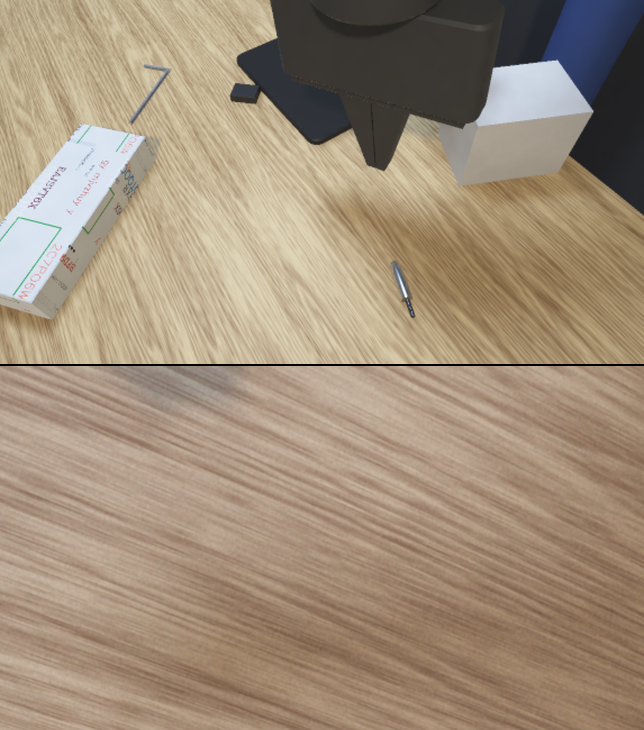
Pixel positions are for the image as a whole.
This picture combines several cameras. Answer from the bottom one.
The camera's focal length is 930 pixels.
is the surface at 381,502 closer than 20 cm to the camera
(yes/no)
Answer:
yes
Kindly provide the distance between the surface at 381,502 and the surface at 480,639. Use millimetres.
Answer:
~37 mm
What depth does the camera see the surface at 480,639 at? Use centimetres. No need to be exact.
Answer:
Around 18 cm.
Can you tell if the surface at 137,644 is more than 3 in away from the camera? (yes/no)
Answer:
yes
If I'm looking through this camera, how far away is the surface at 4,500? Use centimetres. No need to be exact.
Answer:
16 cm, roughly.
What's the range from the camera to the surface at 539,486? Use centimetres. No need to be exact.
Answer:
About 17 cm from the camera.
